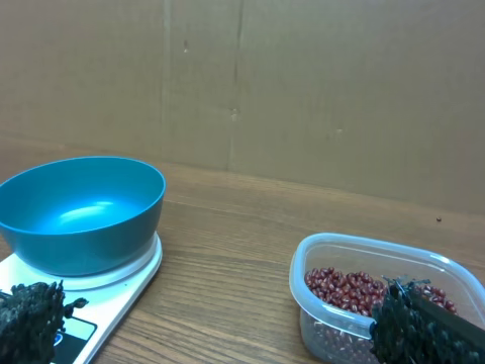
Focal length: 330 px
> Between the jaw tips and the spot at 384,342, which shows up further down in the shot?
the spot at 384,342
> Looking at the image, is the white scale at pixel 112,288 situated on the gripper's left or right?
left
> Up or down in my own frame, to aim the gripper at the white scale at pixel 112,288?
down
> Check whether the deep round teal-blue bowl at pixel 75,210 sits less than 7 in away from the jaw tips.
no
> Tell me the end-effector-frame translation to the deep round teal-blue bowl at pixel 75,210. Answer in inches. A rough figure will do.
left 7 in, down 5 in and forward 11 in
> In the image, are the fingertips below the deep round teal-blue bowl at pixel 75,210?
yes
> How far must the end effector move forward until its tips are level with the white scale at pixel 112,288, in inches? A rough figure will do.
7 in
